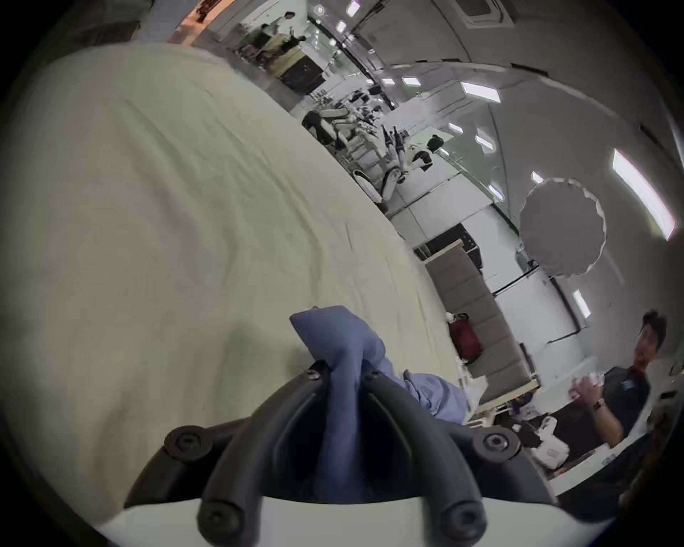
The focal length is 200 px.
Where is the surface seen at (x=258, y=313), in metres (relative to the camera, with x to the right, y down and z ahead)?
(-0.079, 0.037, 0.178)

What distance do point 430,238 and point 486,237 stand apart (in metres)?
4.93

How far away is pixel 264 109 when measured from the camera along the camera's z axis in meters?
0.50

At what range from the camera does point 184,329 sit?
0.11 meters

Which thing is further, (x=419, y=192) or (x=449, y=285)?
(x=419, y=192)

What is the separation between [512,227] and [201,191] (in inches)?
322.99

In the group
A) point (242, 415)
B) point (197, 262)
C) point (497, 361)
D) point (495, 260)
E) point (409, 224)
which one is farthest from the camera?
point (495, 260)

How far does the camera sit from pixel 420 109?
4195 millimetres

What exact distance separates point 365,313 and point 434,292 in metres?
1.09

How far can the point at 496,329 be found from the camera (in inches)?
37.53

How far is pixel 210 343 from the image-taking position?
0.415 feet

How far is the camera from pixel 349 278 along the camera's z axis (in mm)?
370

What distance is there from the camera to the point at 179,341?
0.350 feet

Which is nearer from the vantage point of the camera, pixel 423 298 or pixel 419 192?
pixel 423 298

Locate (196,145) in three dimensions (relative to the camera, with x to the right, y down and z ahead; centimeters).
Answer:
(-20.1, -17.8, 19.5)

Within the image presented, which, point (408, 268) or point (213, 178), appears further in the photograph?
point (408, 268)

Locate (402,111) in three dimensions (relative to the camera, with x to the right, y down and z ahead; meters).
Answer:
(1.679, -4.585, 4.321)

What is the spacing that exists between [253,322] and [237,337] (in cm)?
2.3

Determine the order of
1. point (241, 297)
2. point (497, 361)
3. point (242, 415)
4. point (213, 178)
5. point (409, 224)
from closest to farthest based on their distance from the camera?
point (242, 415) → point (241, 297) → point (213, 178) → point (497, 361) → point (409, 224)

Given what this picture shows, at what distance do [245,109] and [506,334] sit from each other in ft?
5.07

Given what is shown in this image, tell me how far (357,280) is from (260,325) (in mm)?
251

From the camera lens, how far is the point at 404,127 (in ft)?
15.13

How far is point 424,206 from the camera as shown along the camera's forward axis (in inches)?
125.95
